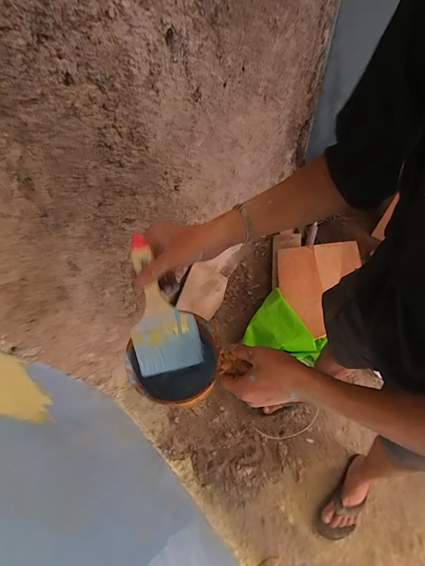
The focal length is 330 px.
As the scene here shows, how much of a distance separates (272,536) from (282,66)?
5.243 feet

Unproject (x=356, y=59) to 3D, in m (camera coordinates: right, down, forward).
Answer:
(0.635, -0.984, 1.443)

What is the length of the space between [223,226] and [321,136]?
139.6 cm

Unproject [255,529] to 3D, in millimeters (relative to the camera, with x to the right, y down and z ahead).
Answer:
(148, 858, 1137)

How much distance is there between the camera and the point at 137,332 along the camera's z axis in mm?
466

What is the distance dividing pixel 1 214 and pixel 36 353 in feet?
1.201

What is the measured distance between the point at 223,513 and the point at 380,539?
538 mm

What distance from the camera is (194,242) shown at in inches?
16.93

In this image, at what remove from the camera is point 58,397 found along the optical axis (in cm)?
107.6

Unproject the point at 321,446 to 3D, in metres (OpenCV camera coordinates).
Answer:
(0.412, 0.620, 1.240)

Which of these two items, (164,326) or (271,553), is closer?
(164,326)

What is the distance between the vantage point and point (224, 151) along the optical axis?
3.440 ft

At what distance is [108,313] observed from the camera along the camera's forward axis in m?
0.960

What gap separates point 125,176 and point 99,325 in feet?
1.450

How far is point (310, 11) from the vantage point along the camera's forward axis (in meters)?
1.048

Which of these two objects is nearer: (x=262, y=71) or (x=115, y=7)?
(x=115, y=7)

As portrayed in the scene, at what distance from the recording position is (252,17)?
80.1 cm

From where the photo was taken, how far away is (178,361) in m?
0.481

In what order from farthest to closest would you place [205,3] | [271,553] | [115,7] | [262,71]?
[271,553] → [262,71] → [205,3] → [115,7]

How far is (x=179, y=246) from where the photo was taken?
0.427 m

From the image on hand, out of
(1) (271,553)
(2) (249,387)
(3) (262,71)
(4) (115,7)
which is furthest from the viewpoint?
(1) (271,553)

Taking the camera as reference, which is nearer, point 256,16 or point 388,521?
point 256,16

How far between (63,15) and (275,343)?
3.681 feet
